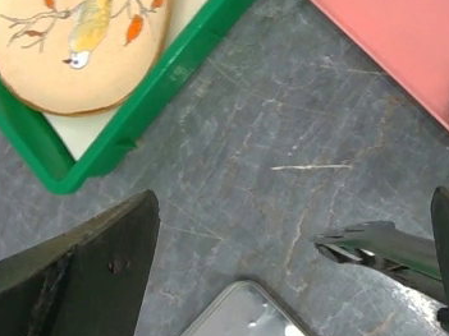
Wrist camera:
If air were blown at the painted plate at (77, 3) from the outside inward toward the photo's middle, which way would the painted plate at (77, 3) be pushed, right or left? Right.
Suppose I mirror this picture across its vertical axis. Would the painted plate at (77, 3) then appear on the right or left? Right.
